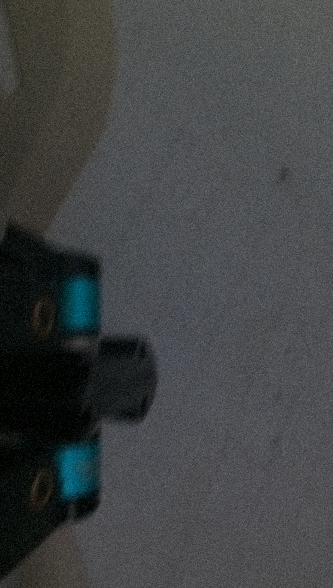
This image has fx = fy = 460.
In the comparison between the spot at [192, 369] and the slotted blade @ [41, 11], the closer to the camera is the slotted blade @ [41, 11].
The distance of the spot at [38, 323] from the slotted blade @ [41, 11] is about 8.1 cm.
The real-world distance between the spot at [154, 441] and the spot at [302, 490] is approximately 6.2 cm.
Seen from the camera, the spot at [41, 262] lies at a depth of 7.3 cm.
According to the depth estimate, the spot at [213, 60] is 15.1 cm from the camera.
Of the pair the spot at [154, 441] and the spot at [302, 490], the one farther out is the spot at [302, 490].
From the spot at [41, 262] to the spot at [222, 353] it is 7.9 cm.
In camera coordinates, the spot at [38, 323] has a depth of 6.4 cm.
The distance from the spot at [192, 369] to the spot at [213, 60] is 9.7 cm.
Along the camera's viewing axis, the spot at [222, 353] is 13.9 cm out.
